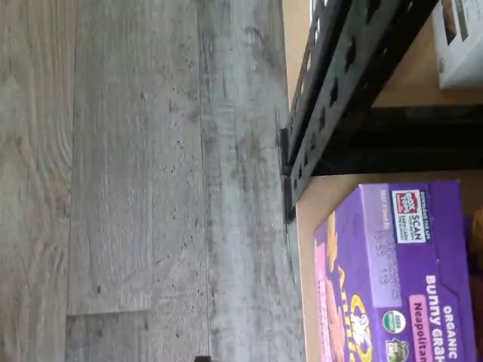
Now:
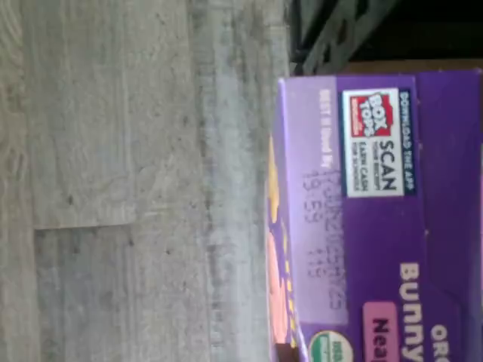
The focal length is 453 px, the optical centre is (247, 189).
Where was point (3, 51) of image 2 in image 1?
[56, 170]
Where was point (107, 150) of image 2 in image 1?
[132, 247]
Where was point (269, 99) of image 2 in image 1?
[265, 204]
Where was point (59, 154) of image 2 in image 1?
[93, 251]
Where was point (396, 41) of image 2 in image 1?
[350, 159]
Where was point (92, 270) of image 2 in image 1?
[112, 351]
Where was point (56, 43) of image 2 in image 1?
[98, 164]
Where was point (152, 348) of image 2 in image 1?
out of view
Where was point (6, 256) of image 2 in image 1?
[41, 337]
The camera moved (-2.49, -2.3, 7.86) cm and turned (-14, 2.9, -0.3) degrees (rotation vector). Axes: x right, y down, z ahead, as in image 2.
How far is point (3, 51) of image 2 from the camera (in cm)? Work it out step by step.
Match in image 1: (56, 170)
Lens distortion: small
With the camera's turn undone = (56, 170) rotated by (14, -2.9, 0.3) degrees = (20, 53)
Disparity in x = 20 - 3 = 17 px
Pixels from centre = 20 - 247 = -227 px
Depth = (focal length × move right - pixels from centre × move ahead) / disparity = (453 × (-2.49) - (-227) × 7.86) / 17 = (-1127.97 - (-1784.22)) / 17 = 656.25 / 17 = 38.6 cm
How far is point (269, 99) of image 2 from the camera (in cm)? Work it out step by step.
Match in image 1: (265, 204)
Lens distortion: small
With the camera's turn undone = (265, 204) rotated by (14, -2.9, 0.3) degrees = (242, 92)
Disparity in x = 242 - 269 = -27 px
Pixels from centre = 242 - 247 = -5 px
Depth = (focal length × move right - pixels from centre × move ahead) / disparity = (453 × (-2.49) - (-5) × 7.86) / (-27) = (-1127.97 - (-39.3)) / (-27) = -1088.67 / (-27) = 40.3 cm
